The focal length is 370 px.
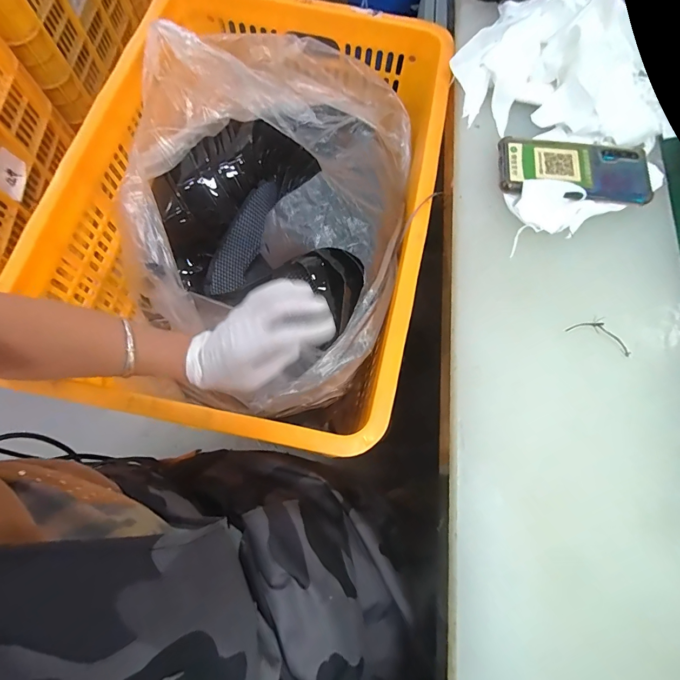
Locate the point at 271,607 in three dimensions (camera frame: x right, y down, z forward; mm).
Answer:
(-58, 224, 309)

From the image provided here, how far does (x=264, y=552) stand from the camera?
0.329 m

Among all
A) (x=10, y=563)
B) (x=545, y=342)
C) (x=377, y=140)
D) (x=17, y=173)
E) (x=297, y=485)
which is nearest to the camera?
(x=10, y=563)

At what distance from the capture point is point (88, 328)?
13.11 inches

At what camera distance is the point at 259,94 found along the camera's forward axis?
0.510 metres

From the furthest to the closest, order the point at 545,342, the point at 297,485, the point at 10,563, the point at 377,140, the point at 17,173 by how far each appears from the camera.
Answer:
the point at 17,173 > the point at 377,140 > the point at 297,485 > the point at 545,342 > the point at 10,563

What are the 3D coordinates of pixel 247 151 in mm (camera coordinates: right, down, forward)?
(-139, -282, 552)

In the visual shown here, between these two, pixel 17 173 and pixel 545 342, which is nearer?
pixel 545 342

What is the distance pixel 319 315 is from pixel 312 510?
20.5 centimetres

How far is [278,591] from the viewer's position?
1.041ft

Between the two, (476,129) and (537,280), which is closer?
(537,280)

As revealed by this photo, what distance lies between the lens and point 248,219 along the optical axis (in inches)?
21.97

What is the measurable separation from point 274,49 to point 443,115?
0.939 feet

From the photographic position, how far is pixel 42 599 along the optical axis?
0.149m

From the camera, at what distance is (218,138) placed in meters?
0.526

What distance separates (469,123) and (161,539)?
503 mm

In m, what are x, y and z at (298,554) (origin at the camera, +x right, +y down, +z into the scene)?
(-0.039, 0.197, 0.340)

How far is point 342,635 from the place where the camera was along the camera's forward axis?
13.02 inches

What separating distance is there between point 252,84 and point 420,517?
599 mm

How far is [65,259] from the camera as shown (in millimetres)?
446

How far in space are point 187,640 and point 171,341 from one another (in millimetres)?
277

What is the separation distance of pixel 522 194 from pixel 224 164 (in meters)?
0.402

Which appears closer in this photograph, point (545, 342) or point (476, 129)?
point (545, 342)
